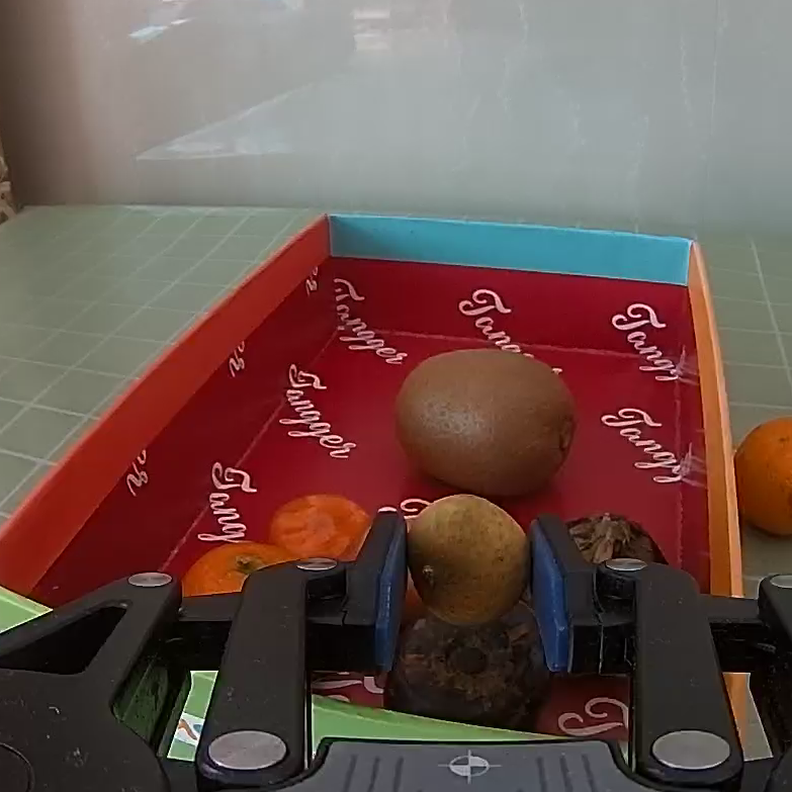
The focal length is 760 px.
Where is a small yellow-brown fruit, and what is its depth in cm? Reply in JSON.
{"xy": [464, 550], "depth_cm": 13.2}
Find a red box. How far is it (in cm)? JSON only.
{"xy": [259, 319], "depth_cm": 27.8}
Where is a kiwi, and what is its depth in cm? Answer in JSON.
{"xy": [486, 420], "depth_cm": 23.2}
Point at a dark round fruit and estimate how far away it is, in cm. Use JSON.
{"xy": [470, 668], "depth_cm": 16.1}
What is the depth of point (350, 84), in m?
0.514
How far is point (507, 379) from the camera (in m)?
0.239
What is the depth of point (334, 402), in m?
0.300
